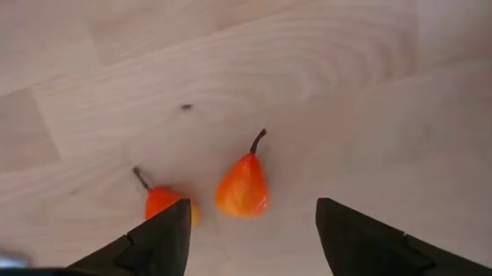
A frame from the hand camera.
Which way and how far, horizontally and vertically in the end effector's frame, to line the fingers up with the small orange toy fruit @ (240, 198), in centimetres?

left: 0.2 and down: 2.0

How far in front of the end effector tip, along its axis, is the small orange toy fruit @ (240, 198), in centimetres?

4.6

